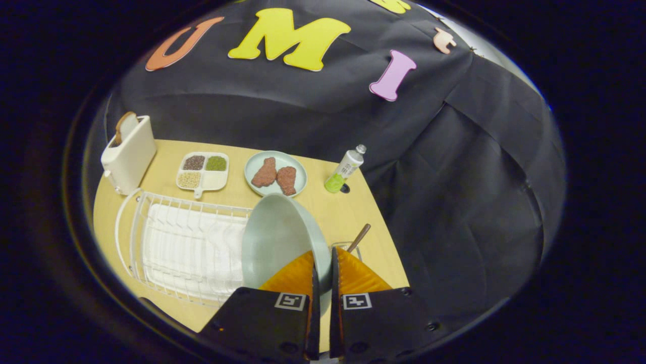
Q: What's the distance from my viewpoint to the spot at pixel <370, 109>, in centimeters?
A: Close to 64.3 centimeters.
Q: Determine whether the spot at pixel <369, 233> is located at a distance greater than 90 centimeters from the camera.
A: no
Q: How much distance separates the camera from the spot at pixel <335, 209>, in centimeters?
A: It's about 54.9 centimeters away.
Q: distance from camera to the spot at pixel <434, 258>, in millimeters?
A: Roughly 702 millimeters from the viewpoint.
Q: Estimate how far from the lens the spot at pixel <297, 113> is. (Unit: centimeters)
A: It's roughly 58.2 centimeters from the lens.
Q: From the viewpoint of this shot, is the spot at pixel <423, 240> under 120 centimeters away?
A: yes
